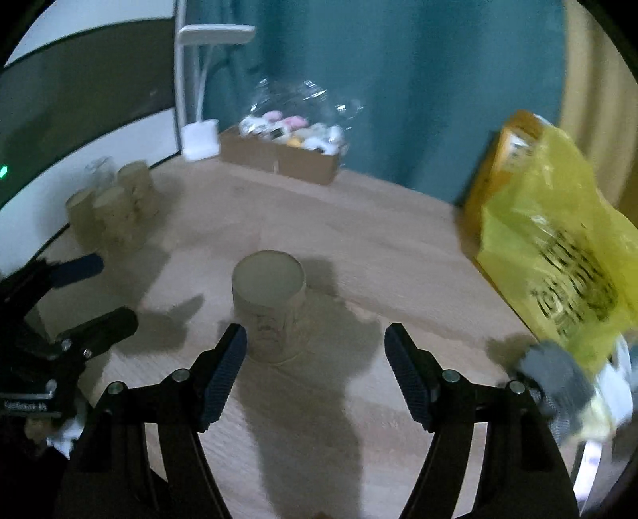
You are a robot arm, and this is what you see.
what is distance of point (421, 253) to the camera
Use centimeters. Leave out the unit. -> 33.6
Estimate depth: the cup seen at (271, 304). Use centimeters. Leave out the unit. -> 15.6
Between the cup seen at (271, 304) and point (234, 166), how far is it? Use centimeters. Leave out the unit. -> 42.2
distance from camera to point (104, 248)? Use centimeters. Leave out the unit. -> 27.2
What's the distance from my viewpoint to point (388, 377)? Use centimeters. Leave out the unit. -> 20.4
